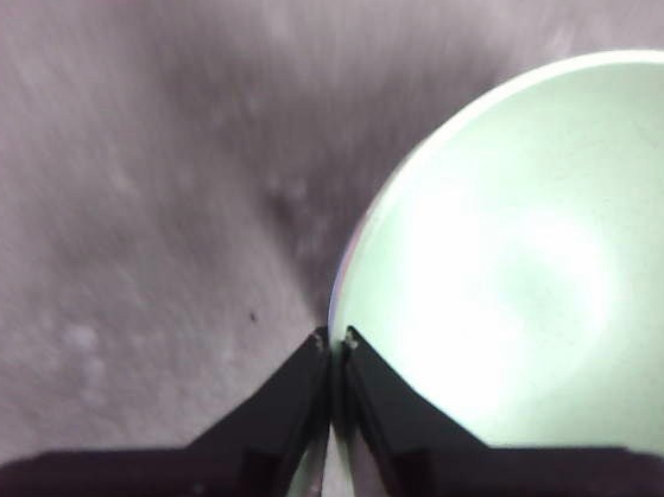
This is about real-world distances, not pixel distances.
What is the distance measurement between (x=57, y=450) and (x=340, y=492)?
5.51 inches

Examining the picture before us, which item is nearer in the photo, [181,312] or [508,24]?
[181,312]

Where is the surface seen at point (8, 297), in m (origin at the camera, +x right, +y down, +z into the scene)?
(-0.160, 0.024, 0.271)

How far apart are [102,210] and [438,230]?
0.19 metres

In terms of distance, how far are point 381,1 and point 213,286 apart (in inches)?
7.36

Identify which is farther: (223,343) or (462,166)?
(223,343)

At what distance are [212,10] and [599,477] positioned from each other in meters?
0.31

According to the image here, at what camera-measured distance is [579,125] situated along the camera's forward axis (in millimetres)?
153

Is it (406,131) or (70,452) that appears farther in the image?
(406,131)

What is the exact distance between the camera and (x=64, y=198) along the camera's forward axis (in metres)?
0.28

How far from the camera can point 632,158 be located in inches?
6.41

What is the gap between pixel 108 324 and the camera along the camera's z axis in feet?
0.89

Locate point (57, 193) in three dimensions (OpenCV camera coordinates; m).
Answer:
(-0.142, -0.028, 0.280)

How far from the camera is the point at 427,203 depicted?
15.3cm

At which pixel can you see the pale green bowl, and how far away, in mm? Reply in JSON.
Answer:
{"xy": [518, 269], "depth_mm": 185}

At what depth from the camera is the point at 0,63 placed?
0.29 m

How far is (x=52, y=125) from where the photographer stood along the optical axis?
0.937ft

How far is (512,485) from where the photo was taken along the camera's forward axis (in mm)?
53
